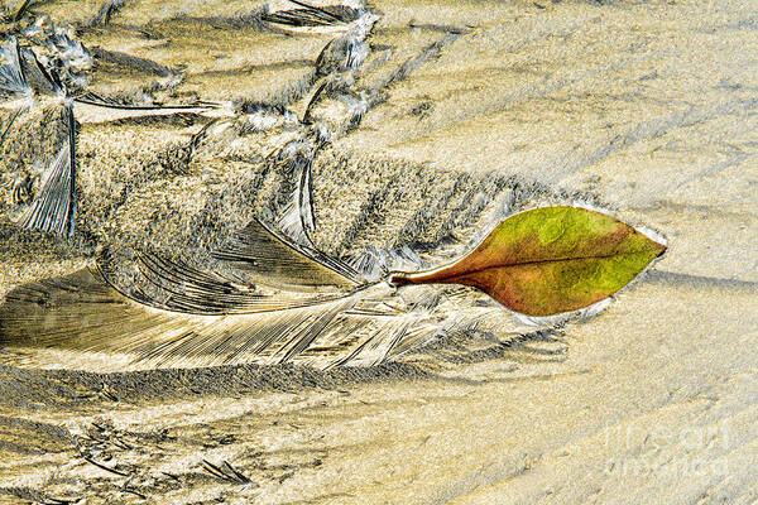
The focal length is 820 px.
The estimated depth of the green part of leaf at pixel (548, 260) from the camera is 220 mm.
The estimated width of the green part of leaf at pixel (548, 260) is 29 mm.
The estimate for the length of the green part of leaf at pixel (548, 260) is 74 mm.
